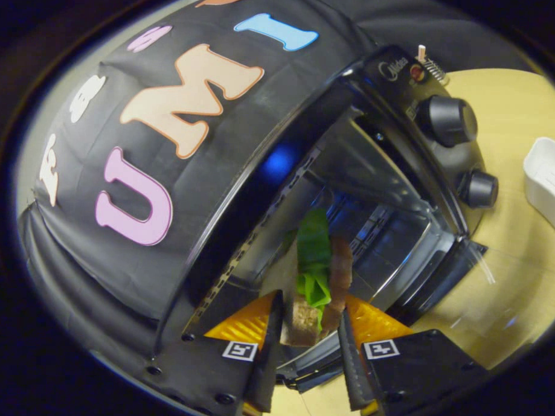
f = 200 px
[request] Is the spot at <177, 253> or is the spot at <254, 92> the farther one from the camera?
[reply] The spot at <177, 253>.
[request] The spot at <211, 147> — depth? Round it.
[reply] 49 cm.
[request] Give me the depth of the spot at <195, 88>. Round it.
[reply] 42 cm.
